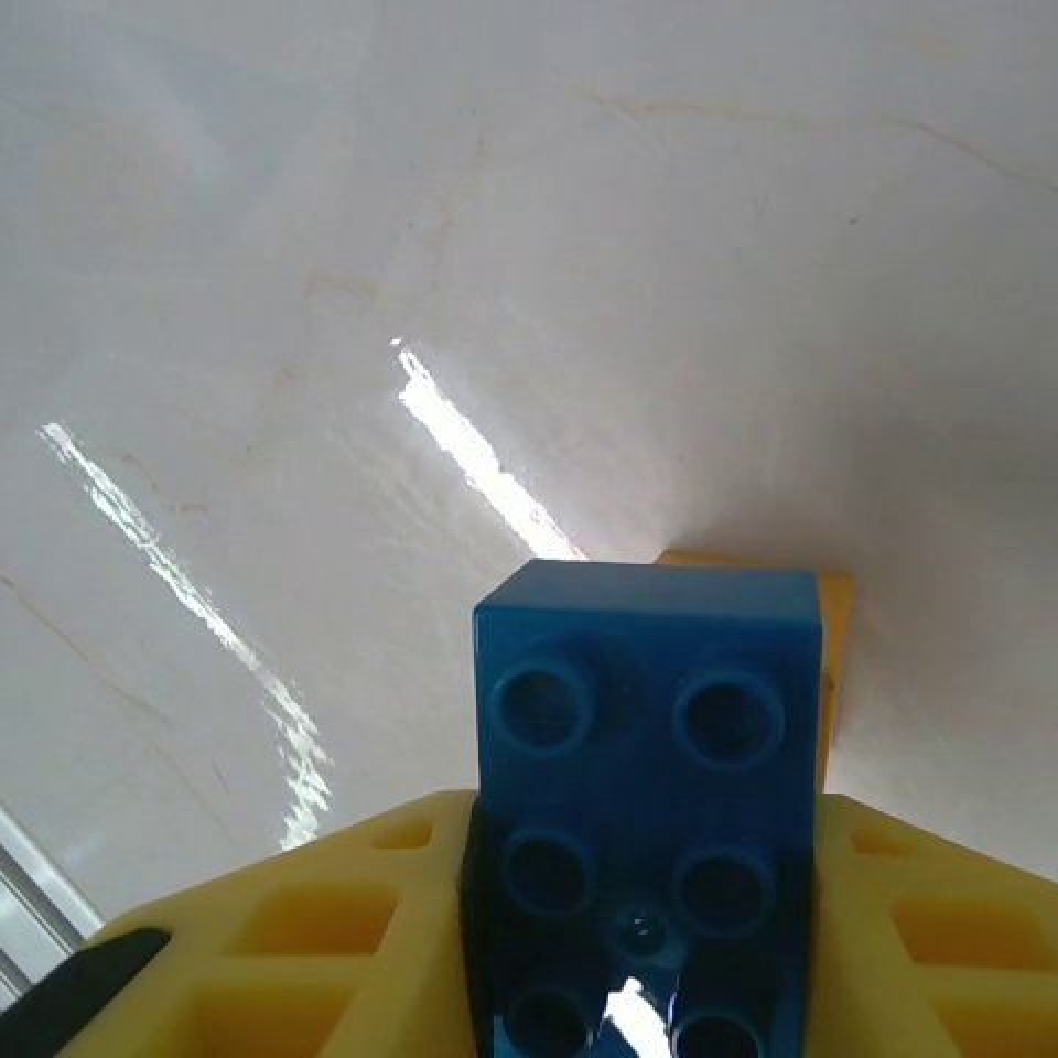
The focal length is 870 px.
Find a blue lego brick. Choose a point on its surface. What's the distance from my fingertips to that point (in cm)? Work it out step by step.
Where the fingertips would meet: pixel (643, 838), depth: about 9.4 cm
Blue lego brick: pixel (651, 693), depth: about 7.5 cm
Ahead = object depth - fingertip depth = 7.5 - 9.4 = -1.9 cm
Right of the fingertips: about 0.0 cm
Down from the fingertips: about -1.9 cm
Distance = sqrt(ahead^2 + right^2 + down^2) = sqrt((-1.9)^2 + 0.0^2 + (-1.9)^2) = 2.7 cm
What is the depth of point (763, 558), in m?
0.141
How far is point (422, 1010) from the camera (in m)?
0.058
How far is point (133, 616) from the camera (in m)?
0.185
